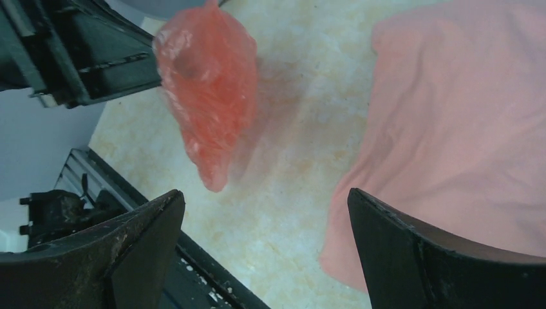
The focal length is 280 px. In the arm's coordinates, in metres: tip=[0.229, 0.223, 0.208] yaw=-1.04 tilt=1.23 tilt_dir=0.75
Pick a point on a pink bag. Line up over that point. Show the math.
Pink bag: pixel (463, 116)
Going straight down, the gripper lands at: (357, 220)
Gap right in the picture: about 0.116 m
Gap up in the picture: about 0.093 m
Picture right, in the arm's axes = (cos(yaw), sin(yaw)) = (cos(-1.04), sin(-1.04)) = (0.506, -0.862)
Picture up, in the arm's axes = (-sin(yaw), cos(yaw)) = (0.862, 0.506)
Move = gap right * picture right + gap up * picture up = 0.116 * (0.506, -0.862) + 0.093 * (0.862, 0.506) = (0.139, -0.053) m
Target = tip + move = (0.229, 0.223) + (0.139, -0.053) = (0.368, 0.170) m
Length of the move = sqrt(0.139^2 + (-0.053)^2) = 0.149 m
Lined up before the move (within 0.02 m)? 0.149 >= 0.02, so no
